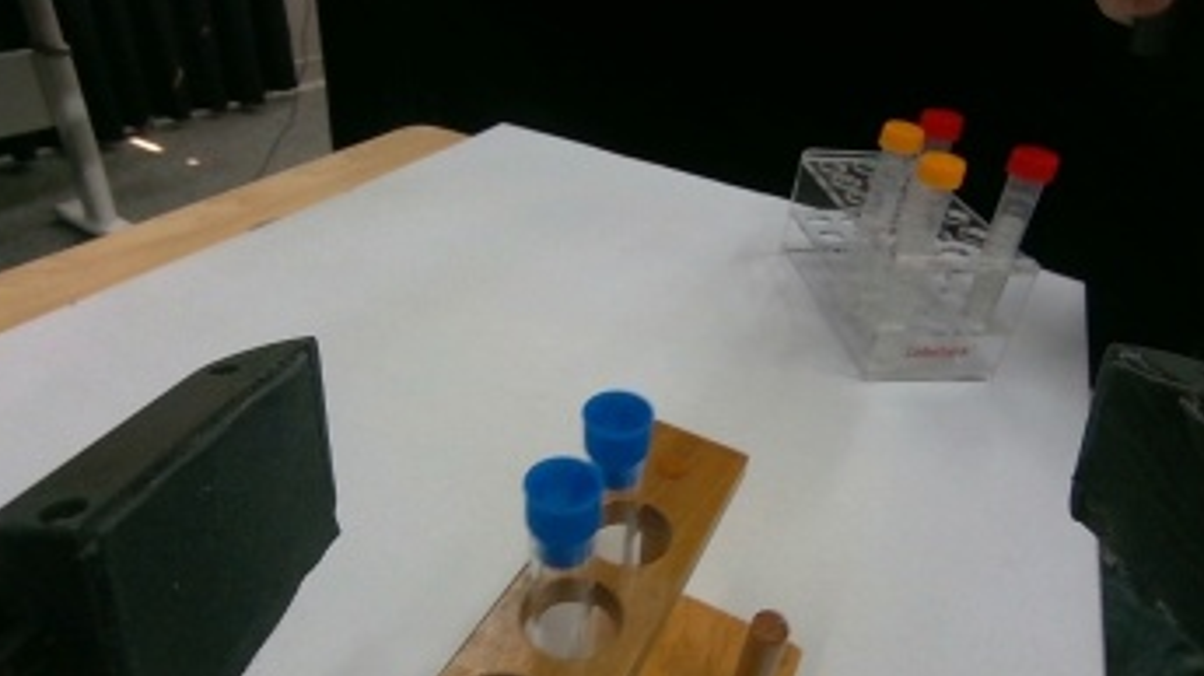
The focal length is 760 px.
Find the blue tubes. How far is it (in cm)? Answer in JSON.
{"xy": [586, 478], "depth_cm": 15.6}
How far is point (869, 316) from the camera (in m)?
0.430
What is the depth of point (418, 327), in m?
0.414
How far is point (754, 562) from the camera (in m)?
0.301
